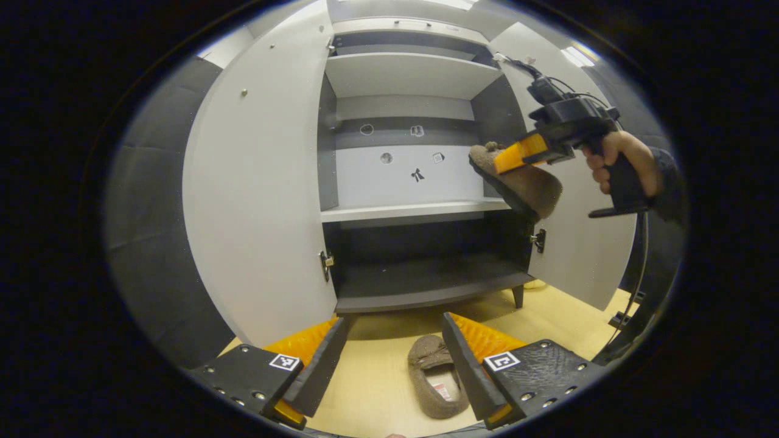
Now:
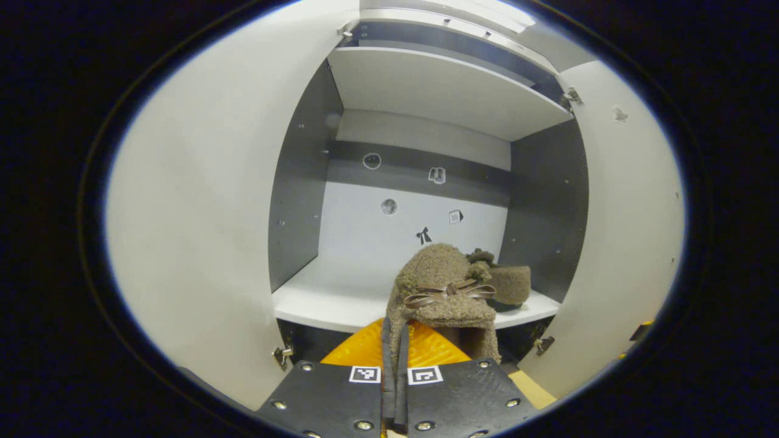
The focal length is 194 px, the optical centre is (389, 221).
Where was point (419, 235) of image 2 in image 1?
[413, 174]
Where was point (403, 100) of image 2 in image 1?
[379, 83]
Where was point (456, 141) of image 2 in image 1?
[426, 106]
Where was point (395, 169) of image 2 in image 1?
[385, 132]
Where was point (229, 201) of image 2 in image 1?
[305, 130]
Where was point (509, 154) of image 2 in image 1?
[470, 109]
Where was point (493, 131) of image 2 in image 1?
[453, 94]
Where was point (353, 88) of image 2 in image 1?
[342, 81]
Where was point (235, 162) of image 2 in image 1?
[306, 113]
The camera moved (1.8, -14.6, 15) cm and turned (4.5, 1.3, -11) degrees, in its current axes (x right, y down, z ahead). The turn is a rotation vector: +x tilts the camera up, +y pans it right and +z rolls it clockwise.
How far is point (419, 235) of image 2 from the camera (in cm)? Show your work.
Same point in image 1: (413, 174)
Lens distortion: too large to triangulate
Estimated depth ≈ 49.7 cm
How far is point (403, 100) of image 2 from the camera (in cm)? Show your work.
Same point in image 1: (379, 83)
Lens distortion: too large to triangulate
Estimated depth ≈ 38.2 cm
